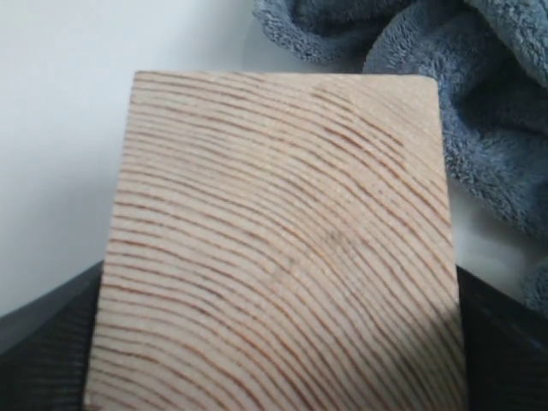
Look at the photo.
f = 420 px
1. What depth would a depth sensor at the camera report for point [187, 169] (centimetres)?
About 9.2 centimetres.
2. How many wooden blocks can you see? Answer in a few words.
Just one block.
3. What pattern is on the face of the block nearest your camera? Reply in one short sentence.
It has curved, roughly parallel brown grain lines.
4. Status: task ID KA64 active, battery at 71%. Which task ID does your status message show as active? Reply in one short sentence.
The active task ID is KA64.
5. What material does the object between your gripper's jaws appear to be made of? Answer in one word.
Wood
